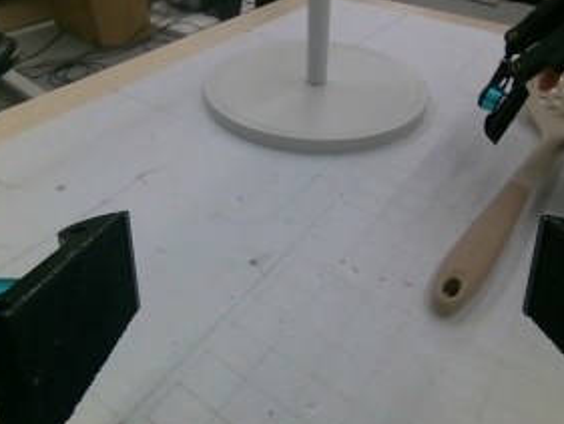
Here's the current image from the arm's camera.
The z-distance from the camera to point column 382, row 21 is 58.7 centimeters.
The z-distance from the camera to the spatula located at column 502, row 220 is 27.0 centimeters.
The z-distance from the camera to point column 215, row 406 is 19.8 centimeters.
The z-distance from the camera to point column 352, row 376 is 20.9 centimeters.
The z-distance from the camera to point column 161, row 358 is 21.5 centimeters.
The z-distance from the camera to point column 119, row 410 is 19.6 centimeters.
